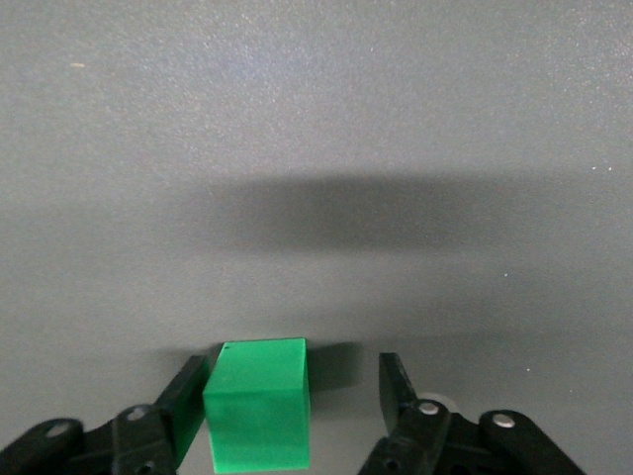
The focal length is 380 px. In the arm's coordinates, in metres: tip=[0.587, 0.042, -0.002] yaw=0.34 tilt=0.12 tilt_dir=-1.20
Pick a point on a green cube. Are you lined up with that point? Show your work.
Green cube: at (255, 395)
Where the gripper would land: (295, 386)
Gap right in the image ≈ -0.012 m
Gap up in the image ≈ 0.018 m (measured in the arm's xy plane; from this camera angle, the point appears below the landing spot)
Image right, in the arm's axes = (cos(yaw), sin(yaw)) = (cos(0.34), sin(0.34)) = (0.943, 0.333)
Image up, in the arm's axes = (-sin(yaw), cos(yaw)) = (-0.333, 0.943)
Move = gap right * image right + gap up * image up = -0.012 * (0.943, 0.333) + 0.018 * (-0.333, 0.943) = (-0.017, 0.013) m
New position = tip + move = (0.587, 0.042) + (-0.017, 0.013) = (0.570, 0.055) m
Length of the move = sqrt((-0.017)^2 + 0.013^2) = 0.021 m
Lined up (within 0.02 m)? 0.021 >= 0.02, so no
